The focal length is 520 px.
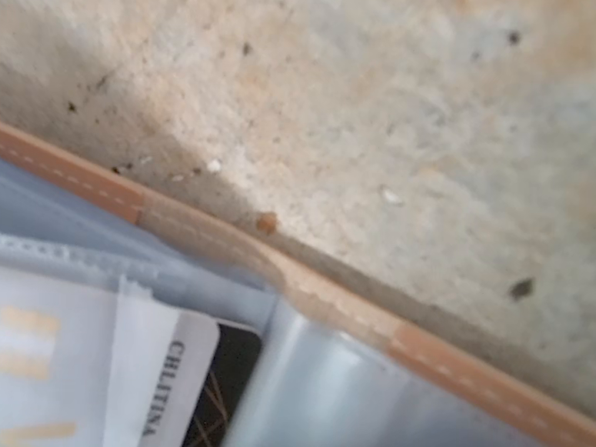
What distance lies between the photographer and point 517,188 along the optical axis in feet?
0.234

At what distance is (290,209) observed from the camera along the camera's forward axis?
81mm

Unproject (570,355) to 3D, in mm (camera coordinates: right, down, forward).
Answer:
(34, 16, 74)

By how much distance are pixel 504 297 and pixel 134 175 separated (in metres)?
0.060

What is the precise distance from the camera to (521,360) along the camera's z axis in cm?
7.5

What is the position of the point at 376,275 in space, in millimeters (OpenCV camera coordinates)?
(11, 7, 79)

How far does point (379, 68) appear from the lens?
0.073m

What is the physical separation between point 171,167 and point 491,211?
0.160ft

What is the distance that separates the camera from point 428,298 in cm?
7.7

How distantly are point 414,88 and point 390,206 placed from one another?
0.015 meters

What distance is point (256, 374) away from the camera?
0.276ft

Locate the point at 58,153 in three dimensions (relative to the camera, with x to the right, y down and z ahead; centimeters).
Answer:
(-4.3, -1.2, 8.8)

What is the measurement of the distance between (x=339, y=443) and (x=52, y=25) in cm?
8.3

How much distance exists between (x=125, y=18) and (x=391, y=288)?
59 mm

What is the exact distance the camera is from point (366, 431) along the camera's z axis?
0.081 m

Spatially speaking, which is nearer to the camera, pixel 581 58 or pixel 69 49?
pixel 581 58

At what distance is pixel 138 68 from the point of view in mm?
84

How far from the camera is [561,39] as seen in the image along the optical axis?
0.067 meters

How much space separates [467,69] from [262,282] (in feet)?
0.130
